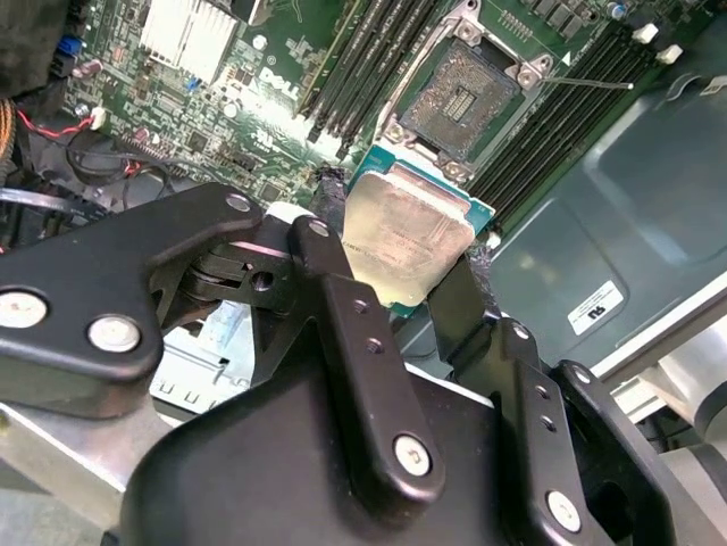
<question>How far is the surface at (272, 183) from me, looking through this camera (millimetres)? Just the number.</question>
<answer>318</answer>
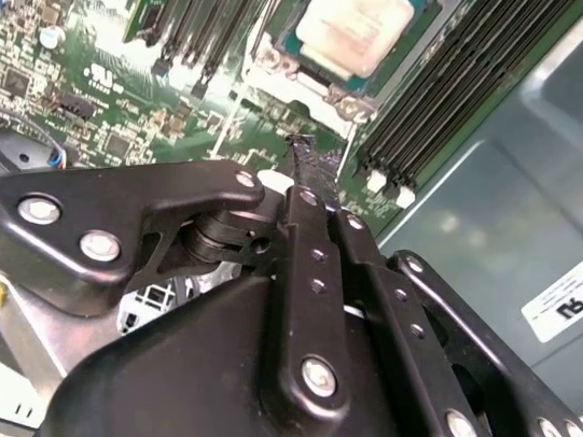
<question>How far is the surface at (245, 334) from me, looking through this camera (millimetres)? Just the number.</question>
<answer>73</answer>
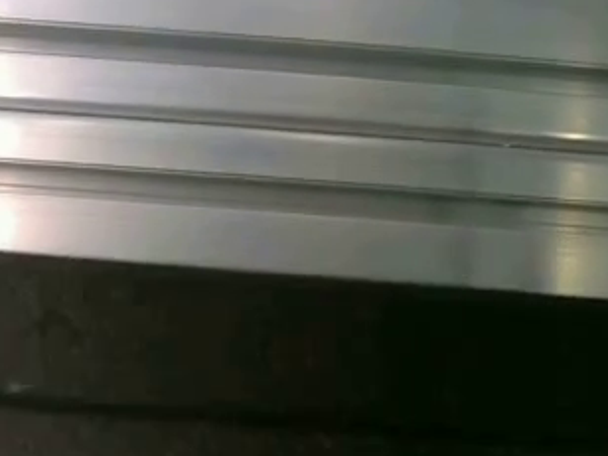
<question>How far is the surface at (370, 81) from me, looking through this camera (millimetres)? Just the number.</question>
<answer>228</answer>
